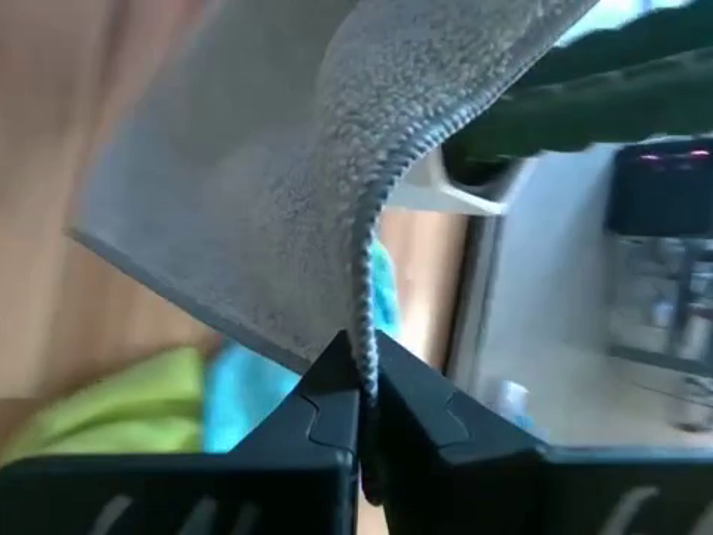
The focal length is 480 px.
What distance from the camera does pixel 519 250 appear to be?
7.862 feet

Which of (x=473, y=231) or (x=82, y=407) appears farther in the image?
(x=473, y=231)

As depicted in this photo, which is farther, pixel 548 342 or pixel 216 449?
pixel 548 342

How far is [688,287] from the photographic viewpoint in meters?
2.817

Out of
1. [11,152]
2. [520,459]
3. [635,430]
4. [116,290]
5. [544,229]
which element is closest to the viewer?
[520,459]

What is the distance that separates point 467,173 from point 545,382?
8.311ft

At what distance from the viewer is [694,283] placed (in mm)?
2799

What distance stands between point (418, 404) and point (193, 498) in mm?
42

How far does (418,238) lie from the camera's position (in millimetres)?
527

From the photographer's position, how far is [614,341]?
3.152 meters

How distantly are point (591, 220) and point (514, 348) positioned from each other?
961mm

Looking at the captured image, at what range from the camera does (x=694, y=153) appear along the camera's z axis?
269.0 cm

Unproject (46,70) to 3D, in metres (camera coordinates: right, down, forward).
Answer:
(-0.195, -0.124, 0.288)

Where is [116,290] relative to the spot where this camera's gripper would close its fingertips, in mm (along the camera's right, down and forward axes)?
(-171, -3, 217)

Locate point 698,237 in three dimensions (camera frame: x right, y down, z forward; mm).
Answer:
(1824, -164, 2710)

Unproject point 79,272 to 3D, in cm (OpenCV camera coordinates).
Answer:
(-18.7, 0.3, 31.0)

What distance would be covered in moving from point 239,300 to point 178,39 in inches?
11.31

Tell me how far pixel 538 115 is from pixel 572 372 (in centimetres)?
281.0

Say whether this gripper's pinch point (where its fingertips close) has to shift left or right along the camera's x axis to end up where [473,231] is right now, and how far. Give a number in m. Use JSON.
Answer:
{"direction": "right", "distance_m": 0.134}

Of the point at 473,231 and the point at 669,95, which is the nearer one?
the point at 669,95

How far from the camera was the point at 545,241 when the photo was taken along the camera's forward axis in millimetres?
2549

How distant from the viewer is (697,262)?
2769mm

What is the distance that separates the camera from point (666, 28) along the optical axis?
0.932 ft

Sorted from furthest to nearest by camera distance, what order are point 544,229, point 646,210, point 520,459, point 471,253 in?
point 646,210, point 544,229, point 471,253, point 520,459

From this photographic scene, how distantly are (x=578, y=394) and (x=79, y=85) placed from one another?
3.104m

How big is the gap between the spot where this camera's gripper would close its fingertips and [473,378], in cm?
51.5

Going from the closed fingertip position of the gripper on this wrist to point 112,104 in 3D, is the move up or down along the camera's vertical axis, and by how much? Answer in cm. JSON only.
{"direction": "up", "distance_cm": 13.0}
